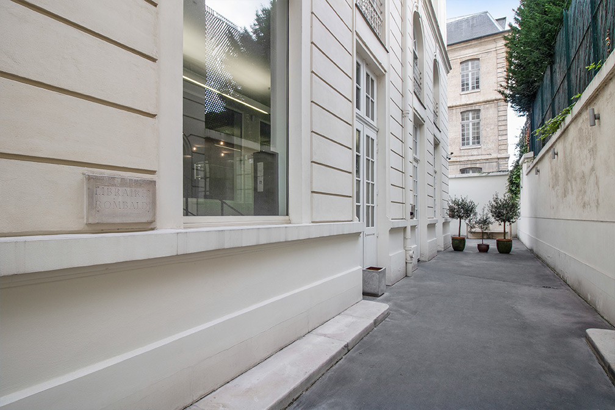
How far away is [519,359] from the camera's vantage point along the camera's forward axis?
10.8 feet

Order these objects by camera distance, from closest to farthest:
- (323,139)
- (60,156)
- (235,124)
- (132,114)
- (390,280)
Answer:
(60,156) → (132,114) → (235,124) → (323,139) → (390,280)

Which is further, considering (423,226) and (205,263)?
(423,226)

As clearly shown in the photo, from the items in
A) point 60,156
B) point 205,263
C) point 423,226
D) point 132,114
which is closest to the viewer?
point 60,156

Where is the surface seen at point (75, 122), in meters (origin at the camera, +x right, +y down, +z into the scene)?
(-1.22, -0.44, 1.75)

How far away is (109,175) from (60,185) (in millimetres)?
243

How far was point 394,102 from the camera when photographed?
707 centimetres

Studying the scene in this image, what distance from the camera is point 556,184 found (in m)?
7.84

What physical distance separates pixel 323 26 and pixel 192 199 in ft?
9.30

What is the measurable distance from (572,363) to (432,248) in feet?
24.5

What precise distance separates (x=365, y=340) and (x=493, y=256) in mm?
9341

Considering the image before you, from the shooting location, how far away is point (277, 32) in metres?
3.71

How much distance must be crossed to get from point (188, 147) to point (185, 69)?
0.63 meters

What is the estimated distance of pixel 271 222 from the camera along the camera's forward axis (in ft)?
10.9

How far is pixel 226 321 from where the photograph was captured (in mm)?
2568

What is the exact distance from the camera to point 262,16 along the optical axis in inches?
139

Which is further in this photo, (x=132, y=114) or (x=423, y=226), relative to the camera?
(x=423, y=226)

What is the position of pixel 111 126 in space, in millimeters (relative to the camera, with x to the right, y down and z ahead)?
(-1123, -449, 1898)

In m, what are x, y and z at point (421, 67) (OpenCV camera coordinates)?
(3.32, -4.02, 9.68)

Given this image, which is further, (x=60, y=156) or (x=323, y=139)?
(x=323, y=139)

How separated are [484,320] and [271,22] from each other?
4.62 metres

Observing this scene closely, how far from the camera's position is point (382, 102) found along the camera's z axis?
6598 millimetres

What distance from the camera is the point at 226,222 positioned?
2820mm
